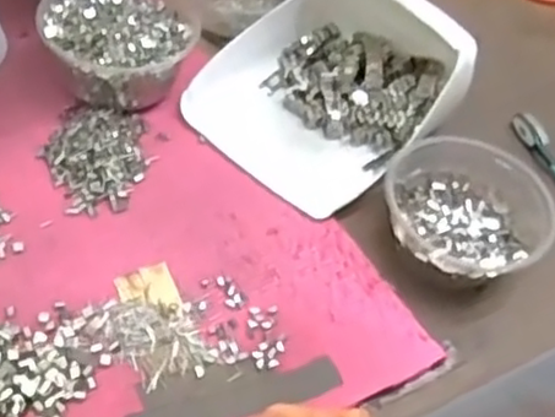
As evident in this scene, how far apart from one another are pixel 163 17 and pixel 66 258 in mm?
196

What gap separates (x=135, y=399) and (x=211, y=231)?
0.424 ft

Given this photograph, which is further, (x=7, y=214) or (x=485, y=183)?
(x=485, y=183)

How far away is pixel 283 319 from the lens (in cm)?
48.9

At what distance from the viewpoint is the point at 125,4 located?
0.564 meters

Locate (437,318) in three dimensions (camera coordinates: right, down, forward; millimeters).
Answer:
(100, 69, 523)

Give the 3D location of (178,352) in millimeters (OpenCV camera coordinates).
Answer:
(-59, 84, 462)

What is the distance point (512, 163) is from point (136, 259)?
0.825 feet

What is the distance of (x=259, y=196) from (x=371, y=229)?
0.079m

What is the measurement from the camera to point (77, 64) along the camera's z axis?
20.98 inches

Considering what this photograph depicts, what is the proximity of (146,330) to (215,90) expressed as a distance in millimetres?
212

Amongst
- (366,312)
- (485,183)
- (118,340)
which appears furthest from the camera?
(485,183)

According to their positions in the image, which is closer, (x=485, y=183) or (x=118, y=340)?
(x=118, y=340)

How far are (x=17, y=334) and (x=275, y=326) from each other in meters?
0.153

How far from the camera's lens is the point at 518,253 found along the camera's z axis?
20.97 inches

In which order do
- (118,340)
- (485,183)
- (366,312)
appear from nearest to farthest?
(118,340)
(366,312)
(485,183)

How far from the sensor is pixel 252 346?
0.473 m

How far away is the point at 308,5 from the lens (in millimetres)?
640

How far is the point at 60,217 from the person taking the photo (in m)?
0.506

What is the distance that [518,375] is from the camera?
1.606 ft

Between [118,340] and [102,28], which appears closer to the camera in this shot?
[118,340]

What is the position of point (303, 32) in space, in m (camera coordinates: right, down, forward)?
(0.019, -0.143, 0.644)

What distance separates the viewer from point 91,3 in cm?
56.0
